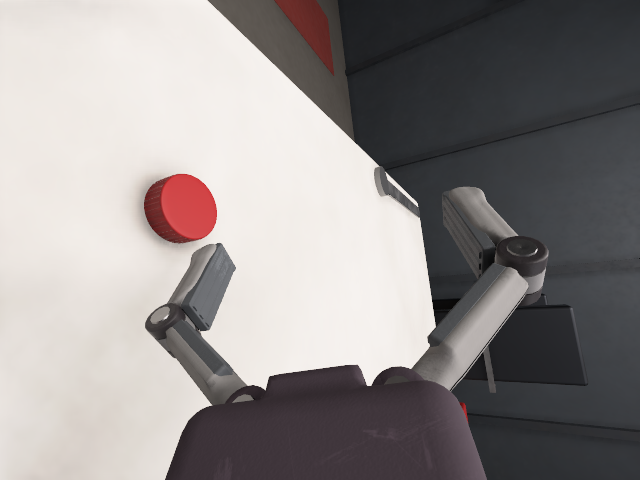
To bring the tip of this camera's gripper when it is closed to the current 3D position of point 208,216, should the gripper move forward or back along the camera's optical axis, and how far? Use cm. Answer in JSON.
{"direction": "forward", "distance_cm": 7.1}

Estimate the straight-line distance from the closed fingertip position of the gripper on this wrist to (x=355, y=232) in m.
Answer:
0.359

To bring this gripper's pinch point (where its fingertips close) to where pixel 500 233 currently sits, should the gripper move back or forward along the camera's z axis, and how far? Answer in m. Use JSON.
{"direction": "back", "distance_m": 0.041}

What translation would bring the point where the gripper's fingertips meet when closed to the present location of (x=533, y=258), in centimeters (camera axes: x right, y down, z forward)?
(5.1, 0.8, -5.1)

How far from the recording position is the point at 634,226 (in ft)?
7.281

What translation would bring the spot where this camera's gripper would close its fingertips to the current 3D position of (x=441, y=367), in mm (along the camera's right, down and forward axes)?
(23, 32, -62)

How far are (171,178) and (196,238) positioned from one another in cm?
3.8

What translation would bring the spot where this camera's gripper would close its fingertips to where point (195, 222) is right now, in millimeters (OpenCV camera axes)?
(-82, -7, 61)

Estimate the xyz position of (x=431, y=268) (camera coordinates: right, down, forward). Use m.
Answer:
(1.043, 0.267, 2.853)

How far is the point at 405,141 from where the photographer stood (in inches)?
120.34

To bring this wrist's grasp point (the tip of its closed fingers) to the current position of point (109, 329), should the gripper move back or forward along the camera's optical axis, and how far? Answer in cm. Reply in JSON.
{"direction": "forward", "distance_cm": 2.4}

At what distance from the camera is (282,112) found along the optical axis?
0.338m

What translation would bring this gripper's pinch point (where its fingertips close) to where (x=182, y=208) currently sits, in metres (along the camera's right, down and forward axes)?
(-0.087, -0.016, 0.054)

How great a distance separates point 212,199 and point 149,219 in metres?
0.041

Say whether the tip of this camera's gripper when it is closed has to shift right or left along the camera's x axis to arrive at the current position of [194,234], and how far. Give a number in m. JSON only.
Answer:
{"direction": "left", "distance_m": 0.081}

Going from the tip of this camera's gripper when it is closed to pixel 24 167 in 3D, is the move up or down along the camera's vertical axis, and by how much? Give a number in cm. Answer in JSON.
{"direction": "up", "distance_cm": 2.8}

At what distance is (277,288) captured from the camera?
0.281 m

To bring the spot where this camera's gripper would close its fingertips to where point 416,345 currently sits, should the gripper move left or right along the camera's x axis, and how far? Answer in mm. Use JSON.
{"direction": "right", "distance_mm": 230}

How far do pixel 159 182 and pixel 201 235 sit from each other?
0.039m

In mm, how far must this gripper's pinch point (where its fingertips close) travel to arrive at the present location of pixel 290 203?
201
